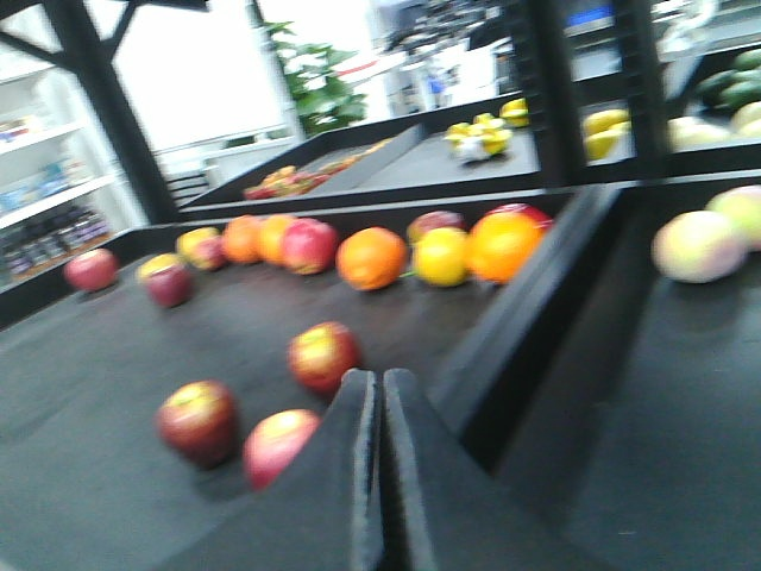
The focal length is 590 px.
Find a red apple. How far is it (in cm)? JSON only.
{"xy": [196, 421], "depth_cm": 56.4}
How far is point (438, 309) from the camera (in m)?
0.77
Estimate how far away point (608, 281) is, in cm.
68.5
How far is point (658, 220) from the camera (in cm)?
77.8
